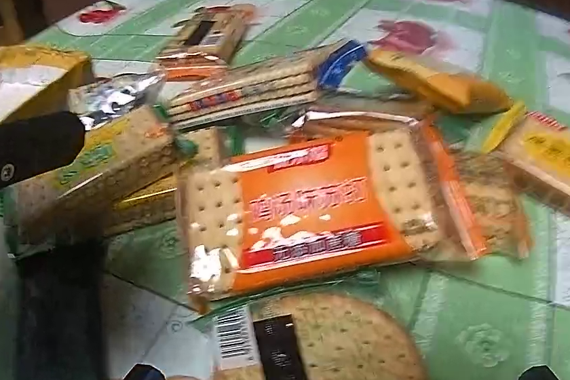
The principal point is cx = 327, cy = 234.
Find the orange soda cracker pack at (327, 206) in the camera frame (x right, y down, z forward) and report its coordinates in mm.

(-5, -15, 162)

